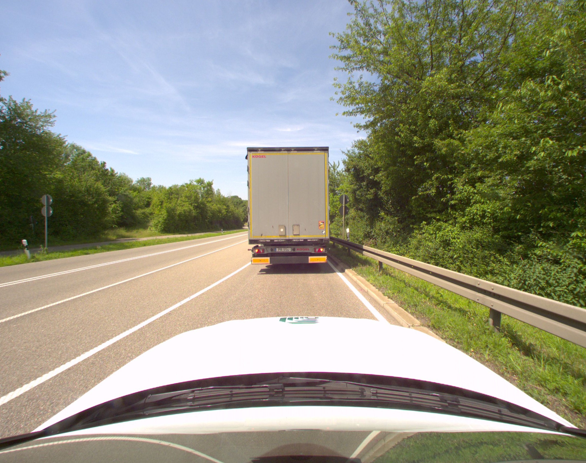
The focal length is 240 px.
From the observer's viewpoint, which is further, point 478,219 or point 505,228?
point 478,219

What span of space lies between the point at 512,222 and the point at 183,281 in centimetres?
854

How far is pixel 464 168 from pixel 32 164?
87.4 feet

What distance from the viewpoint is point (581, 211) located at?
4423 mm

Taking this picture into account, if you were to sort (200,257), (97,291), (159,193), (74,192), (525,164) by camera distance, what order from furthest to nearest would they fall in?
(159,193) > (74,192) > (200,257) > (97,291) > (525,164)

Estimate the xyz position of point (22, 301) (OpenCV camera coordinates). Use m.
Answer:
(-5.76, 1.47, 5.25)

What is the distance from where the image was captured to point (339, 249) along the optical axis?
1320 centimetres

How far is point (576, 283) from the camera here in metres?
4.10

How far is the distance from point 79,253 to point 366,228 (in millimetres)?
17088

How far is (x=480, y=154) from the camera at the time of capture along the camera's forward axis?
4.93 m

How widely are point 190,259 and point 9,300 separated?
242 inches

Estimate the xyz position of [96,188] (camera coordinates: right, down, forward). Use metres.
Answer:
(-20.39, -4.39, 25.22)

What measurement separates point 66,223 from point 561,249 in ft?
106

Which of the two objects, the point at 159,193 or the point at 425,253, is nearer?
the point at 425,253

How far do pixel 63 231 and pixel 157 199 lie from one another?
47862mm

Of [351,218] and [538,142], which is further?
[351,218]

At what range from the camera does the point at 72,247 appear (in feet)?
65.2

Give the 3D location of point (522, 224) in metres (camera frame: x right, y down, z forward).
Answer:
(5.27, -0.16, 5.49)

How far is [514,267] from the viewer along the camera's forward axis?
4805 mm

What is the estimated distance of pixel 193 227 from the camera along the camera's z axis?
51897 millimetres

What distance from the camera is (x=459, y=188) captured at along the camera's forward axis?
7.36 meters

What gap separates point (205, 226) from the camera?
6045 centimetres

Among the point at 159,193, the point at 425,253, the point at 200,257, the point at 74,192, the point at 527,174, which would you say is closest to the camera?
the point at 527,174
